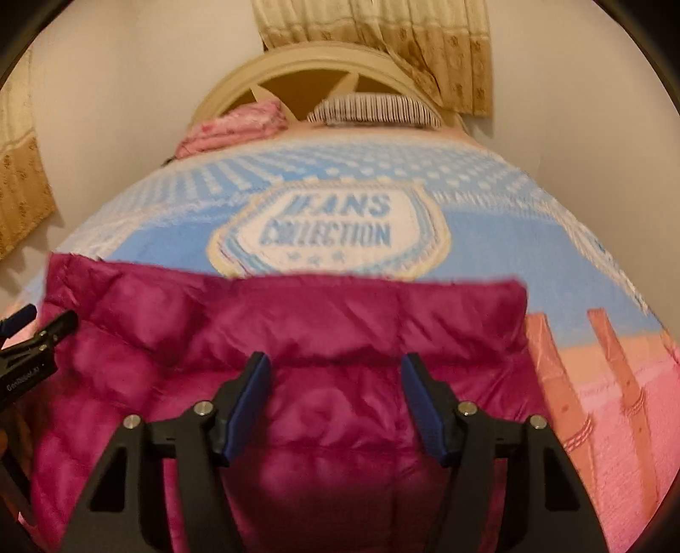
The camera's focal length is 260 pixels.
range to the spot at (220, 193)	49.6 centimeters
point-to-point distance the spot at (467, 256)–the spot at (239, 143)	112.4 centimeters
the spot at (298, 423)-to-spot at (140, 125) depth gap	126.3 centimeters
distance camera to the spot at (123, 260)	33.9 centimeters
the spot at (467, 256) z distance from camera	27.8 centimeters
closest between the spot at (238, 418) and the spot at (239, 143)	The spot at (238, 418)
